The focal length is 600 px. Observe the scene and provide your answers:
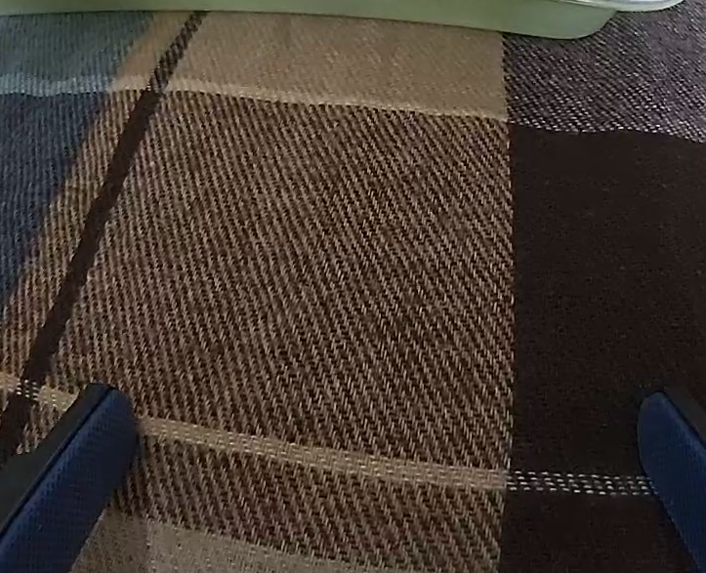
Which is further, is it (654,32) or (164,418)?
(654,32)

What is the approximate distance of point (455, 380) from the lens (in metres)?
0.118

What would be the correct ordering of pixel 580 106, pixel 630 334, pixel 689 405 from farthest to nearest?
pixel 580 106, pixel 630 334, pixel 689 405

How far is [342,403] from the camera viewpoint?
11.6 cm

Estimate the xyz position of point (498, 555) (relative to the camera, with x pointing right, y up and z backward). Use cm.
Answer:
(2.6, -5.0, -10.0)

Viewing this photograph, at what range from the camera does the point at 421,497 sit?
0.349ft

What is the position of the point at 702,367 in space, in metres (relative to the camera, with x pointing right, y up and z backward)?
(0.075, -0.020, -0.114)

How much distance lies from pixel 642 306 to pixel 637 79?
7.9 centimetres

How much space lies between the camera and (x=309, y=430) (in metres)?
0.114

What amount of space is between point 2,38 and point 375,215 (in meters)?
0.167

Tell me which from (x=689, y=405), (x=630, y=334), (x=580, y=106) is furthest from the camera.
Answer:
(x=580, y=106)

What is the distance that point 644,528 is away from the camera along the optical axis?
0.325 feet

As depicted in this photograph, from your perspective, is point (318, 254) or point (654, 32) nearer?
point (318, 254)

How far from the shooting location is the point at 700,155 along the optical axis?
0.143m

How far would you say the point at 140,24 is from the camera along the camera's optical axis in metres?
0.182

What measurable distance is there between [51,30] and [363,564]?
0.202 m

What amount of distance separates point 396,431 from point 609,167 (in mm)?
87

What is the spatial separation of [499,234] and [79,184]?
10.9cm

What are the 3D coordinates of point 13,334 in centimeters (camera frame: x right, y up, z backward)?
(-8.1, -1.3, -12.7)

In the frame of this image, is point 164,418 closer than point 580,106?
Yes

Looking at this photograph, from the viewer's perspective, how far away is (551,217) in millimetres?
136

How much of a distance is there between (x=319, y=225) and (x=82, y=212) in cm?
6.3

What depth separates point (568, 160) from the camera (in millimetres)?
145
